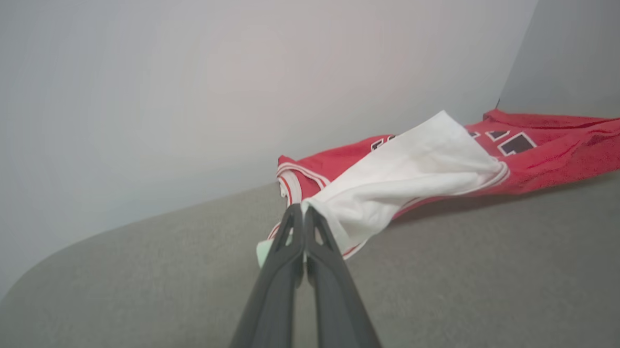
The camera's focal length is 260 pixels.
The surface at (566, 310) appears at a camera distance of 20.0 centimeters.
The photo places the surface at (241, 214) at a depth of 32.9 centimeters.
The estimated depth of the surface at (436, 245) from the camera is 25.7 centimeters.
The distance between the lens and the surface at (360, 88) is 44.5 centimeters.
